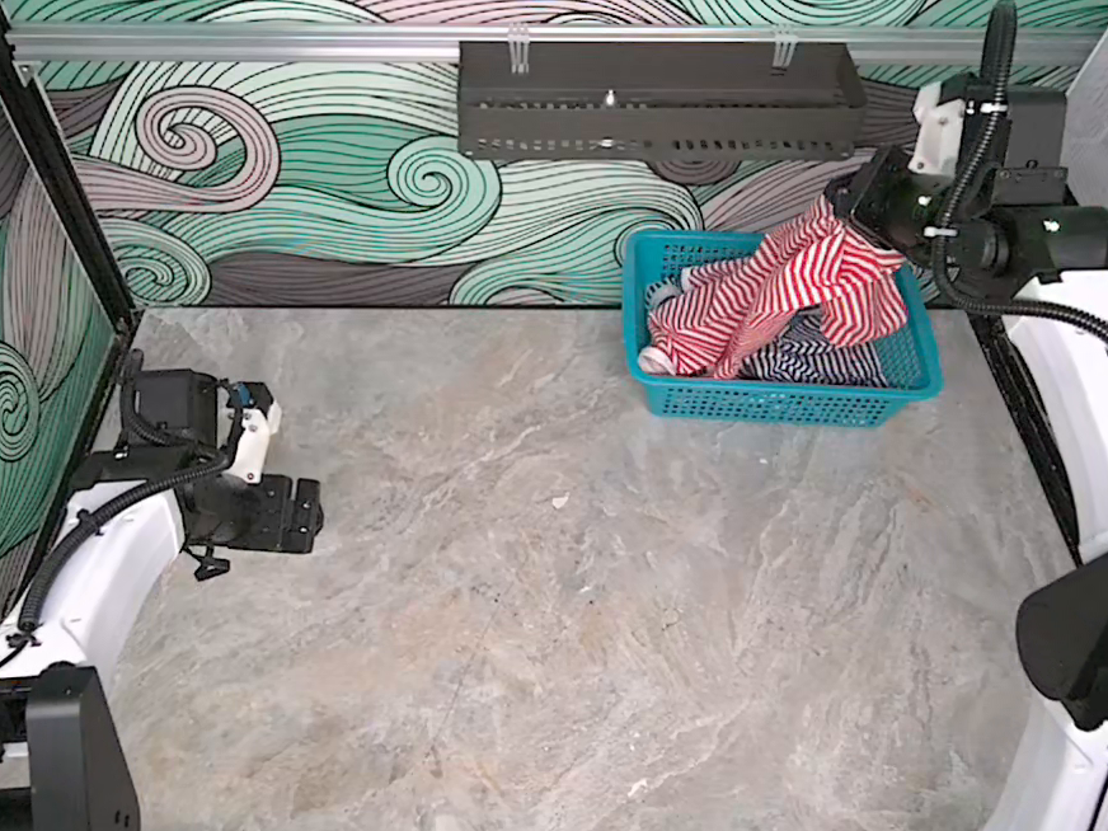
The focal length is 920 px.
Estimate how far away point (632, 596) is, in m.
0.971
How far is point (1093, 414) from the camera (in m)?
0.537
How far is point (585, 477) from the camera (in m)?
1.068
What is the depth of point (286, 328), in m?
1.221
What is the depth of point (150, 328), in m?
1.220
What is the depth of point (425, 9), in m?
0.969
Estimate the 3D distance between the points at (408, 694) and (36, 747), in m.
0.503
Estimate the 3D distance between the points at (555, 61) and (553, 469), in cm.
45.0
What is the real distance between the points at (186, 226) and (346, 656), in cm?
58.9
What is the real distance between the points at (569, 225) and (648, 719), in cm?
60.7
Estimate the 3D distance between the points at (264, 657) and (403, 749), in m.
0.173
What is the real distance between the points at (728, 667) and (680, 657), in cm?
4.9
